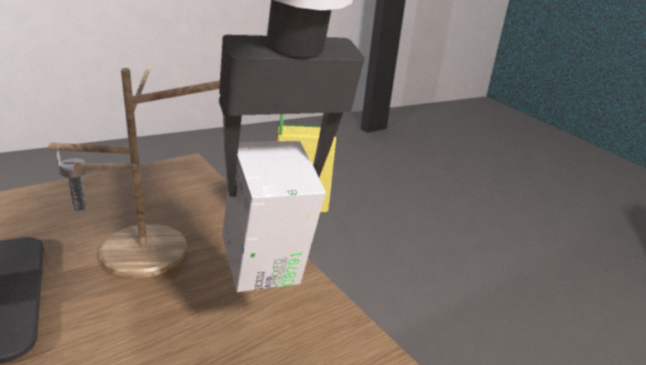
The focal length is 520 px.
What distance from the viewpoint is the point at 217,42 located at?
9.173 feet

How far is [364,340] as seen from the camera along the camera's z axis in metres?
0.583

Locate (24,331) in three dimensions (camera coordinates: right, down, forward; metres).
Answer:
(-0.316, 0.158, 0.541)

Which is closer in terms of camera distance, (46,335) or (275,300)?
(46,335)

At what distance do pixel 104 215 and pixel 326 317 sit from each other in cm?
37.8

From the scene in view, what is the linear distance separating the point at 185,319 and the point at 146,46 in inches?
91.96

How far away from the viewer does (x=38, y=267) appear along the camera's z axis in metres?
0.634

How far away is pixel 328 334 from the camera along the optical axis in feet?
1.929

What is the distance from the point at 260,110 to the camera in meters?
0.384

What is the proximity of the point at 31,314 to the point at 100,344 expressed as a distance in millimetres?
90

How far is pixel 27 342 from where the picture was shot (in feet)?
1.734

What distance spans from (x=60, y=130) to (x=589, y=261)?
8.326 feet

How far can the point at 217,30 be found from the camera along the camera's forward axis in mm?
2765

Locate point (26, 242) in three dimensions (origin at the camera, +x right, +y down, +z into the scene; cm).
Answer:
(-39.1, 7.9, 67.6)

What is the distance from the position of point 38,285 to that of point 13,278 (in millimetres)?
34

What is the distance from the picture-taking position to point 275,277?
48.7 centimetres

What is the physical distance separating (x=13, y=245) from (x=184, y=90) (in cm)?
32.0

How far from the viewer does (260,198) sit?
416 mm

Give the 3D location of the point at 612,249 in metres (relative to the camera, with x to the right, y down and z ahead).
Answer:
(1.219, 0.284, 2.193)

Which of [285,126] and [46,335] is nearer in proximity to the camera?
[46,335]
